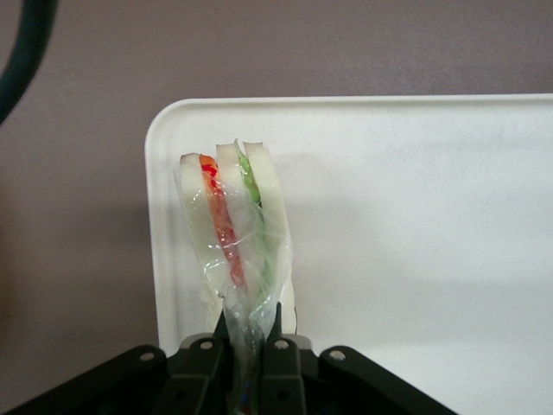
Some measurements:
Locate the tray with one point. (415,225)
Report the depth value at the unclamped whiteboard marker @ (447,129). not visible
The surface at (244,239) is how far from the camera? about 150 millimeters
